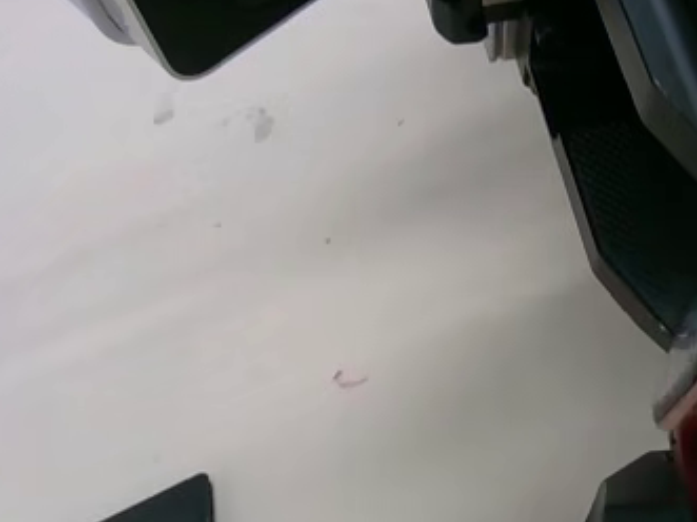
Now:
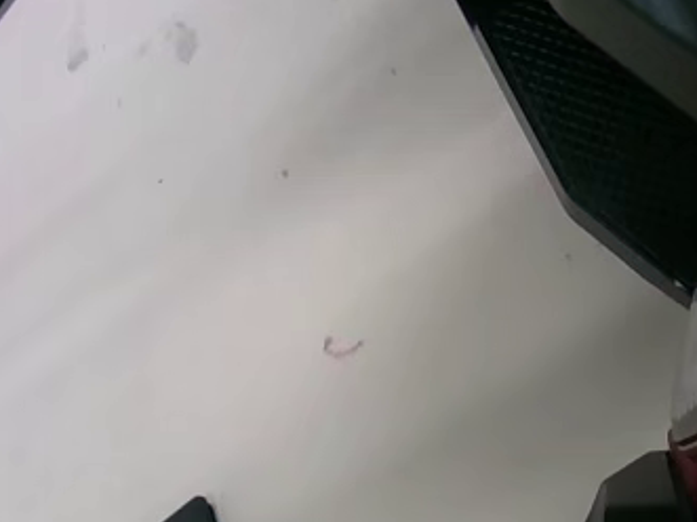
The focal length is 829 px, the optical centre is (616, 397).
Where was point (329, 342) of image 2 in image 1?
[339, 374]
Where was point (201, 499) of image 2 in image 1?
[204, 476]
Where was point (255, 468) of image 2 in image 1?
[257, 460]
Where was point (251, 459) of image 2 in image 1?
[254, 453]
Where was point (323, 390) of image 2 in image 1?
[327, 409]
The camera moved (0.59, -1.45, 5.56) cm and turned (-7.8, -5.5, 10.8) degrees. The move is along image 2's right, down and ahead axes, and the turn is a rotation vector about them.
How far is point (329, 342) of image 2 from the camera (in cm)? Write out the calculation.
Same point in image 1: (339, 374)
Lens distortion: small
Without the rotation = (339, 374) rotated by (7.8, 5.5, -10.8) degrees = (413, 307)
Parallax in x = 413 - 329 = 84 px
Pixels from centre = 413 - 616 = -203 px
Depth = (focal length * move right - pixels from centre * move ahead) / parallax = (829 * 0.59 - (-203) * 5.56) / 84 = (489.11 - (-1128.68)) / 84 = 1617.79 / 84 = 19.3 cm
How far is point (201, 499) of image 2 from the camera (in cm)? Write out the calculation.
Same point in image 1: (204, 476)
Lens distortion: small
Without the rotation = (204, 476) rotated by (7.8, 5.5, -10.8) degrees = (312, 427)
Parallax in x = 312 - 201 = 111 px
Pixels from centre = 312 - 616 = -304 px
Depth = (focal length * move right - pixels from centre * move ahead) / parallax = (829 * 0.59 - (-304) * 5.56) / 111 = (489.11 - (-1690.24)) / 111 = 2179.35 / 111 = 19.6 cm
